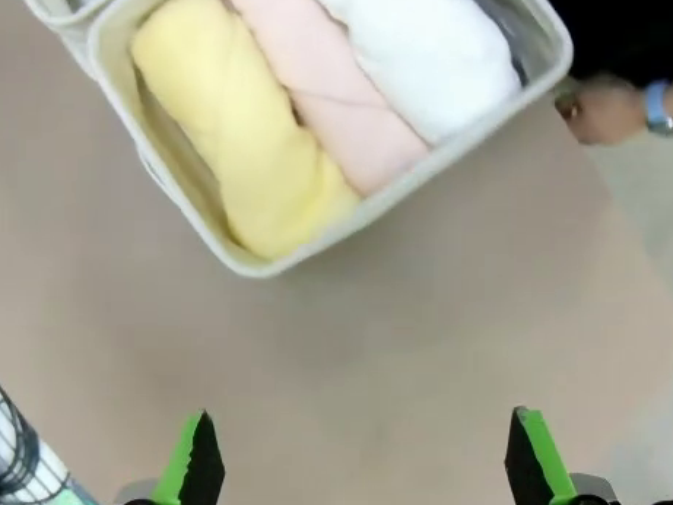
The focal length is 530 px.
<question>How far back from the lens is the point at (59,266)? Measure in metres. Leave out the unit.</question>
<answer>0.445</answer>
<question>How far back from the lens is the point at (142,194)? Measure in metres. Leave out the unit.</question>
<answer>0.447</answer>
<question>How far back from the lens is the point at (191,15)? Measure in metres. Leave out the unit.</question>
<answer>0.365</answer>
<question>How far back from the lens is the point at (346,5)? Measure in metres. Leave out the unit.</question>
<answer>0.331</answer>
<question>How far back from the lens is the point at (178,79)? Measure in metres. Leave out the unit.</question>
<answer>0.372</answer>
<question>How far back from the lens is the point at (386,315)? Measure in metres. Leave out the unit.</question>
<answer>0.466</answer>
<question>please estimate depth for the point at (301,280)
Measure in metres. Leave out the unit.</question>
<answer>0.459</answer>
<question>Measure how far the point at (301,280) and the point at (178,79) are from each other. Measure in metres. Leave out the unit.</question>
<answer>0.198</answer>
